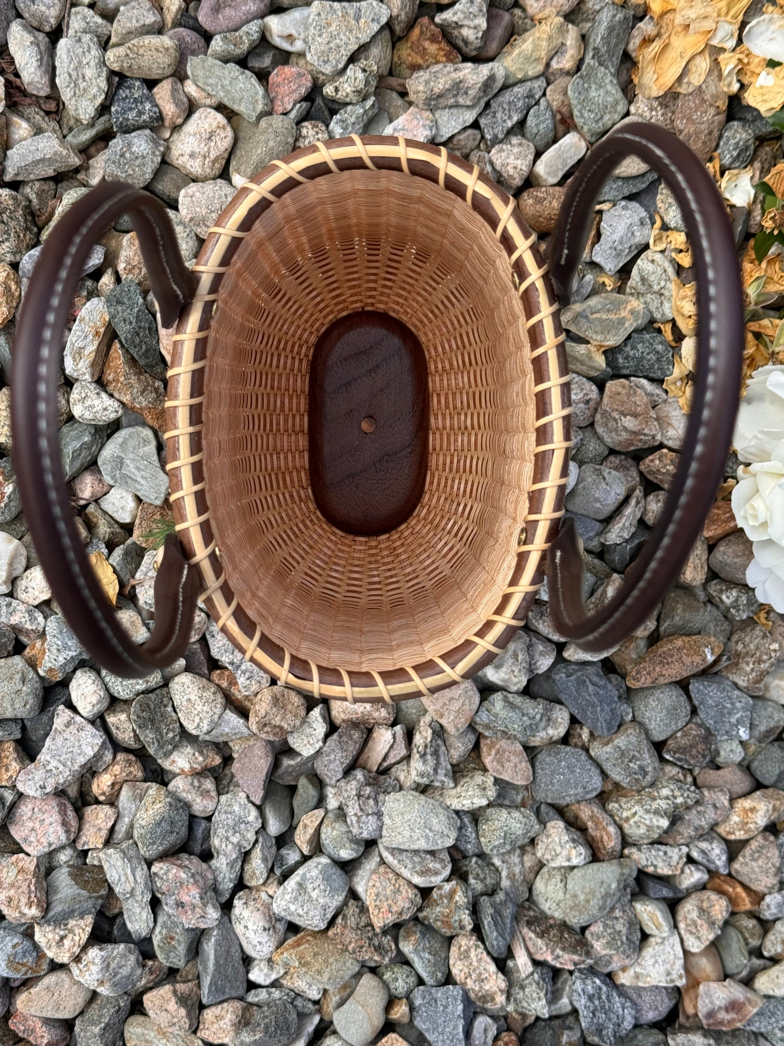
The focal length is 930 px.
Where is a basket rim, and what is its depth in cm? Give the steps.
Position in the image: (545, 415)
Opposite edges: (361, 700), (373, 135)
Size in the image = sqrt((373 - 361)**2 + (700 - 135)**2) = 565 px
Actual size ~ 25.7 cm
Depth = focal length * actual size / size in the image = 930 * 25.7 / 565 = 42.3 cm
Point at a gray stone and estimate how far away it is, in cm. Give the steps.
Position in the image: (581, 890)
Opposite edges: (533, 902), (636, 874)
Size in the image = sqrt((636 - 533)**2 + (902 - 874)**2) = 107 px
Actual size ~ 5.7 cm
Depth = focal length * actual size / size in the image = 930 * 5.7 / 107 = 49.5 cm
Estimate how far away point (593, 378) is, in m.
0.503
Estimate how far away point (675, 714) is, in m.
0.502
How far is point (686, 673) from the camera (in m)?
0.496
